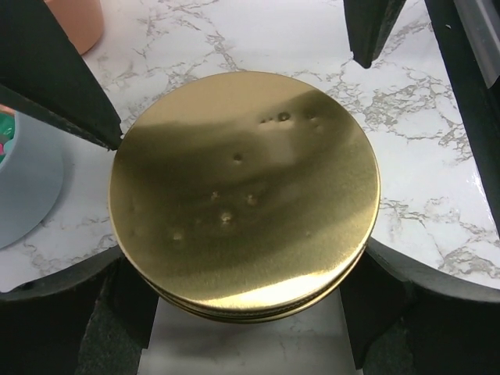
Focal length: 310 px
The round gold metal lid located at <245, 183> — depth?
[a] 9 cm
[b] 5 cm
[a]
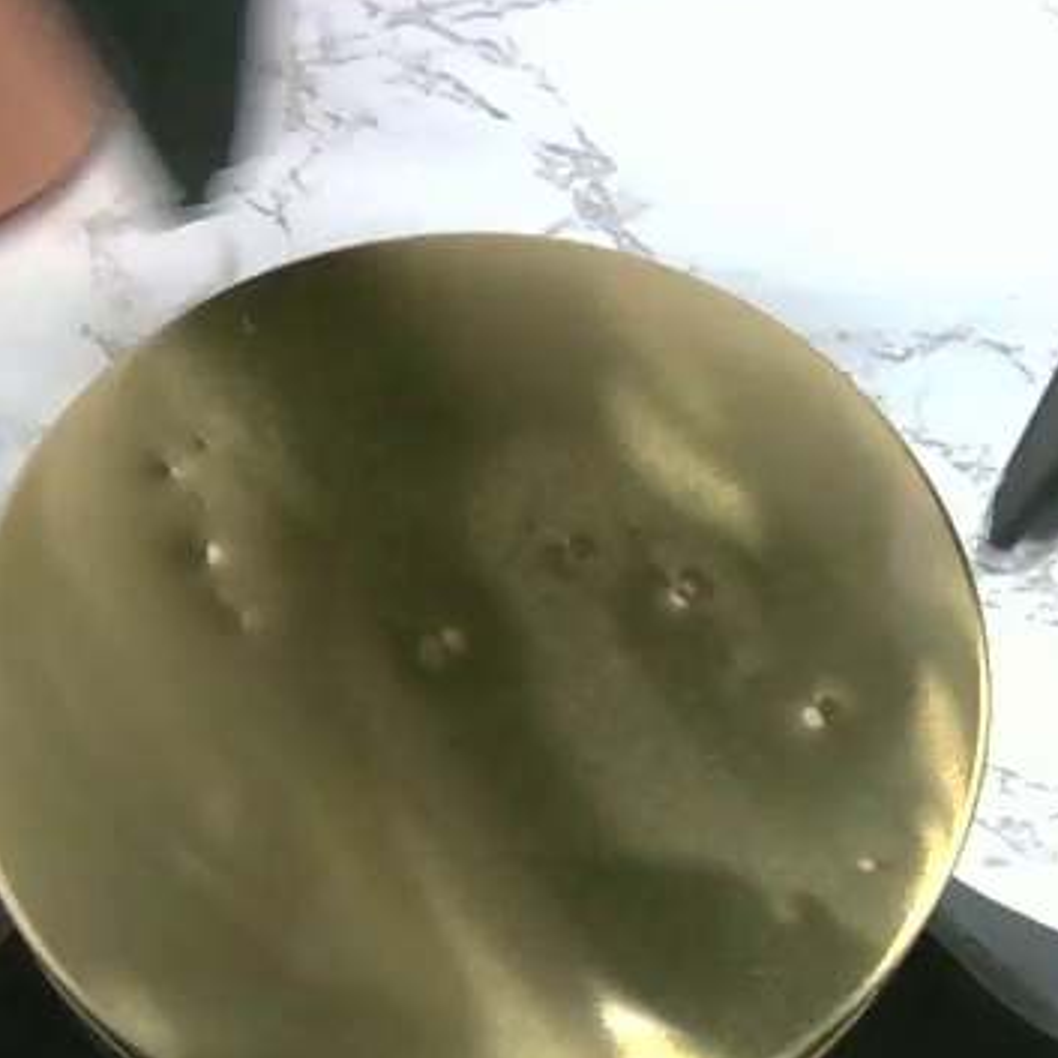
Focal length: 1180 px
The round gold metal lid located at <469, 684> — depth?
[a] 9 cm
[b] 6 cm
[a]
